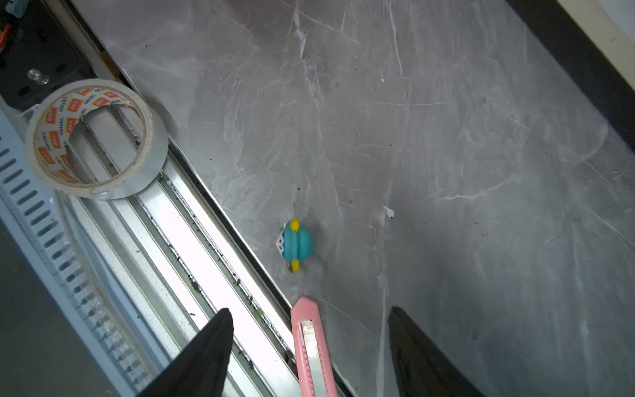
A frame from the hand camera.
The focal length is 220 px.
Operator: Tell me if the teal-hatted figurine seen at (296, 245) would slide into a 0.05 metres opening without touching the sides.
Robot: Yep.
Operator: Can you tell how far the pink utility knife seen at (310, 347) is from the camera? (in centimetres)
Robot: ~19.0 centimetres.
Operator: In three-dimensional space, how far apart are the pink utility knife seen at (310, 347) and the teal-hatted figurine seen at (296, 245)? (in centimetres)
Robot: ~9.3 centimetres.
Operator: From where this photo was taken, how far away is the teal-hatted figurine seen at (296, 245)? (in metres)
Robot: ~0.162 metres.
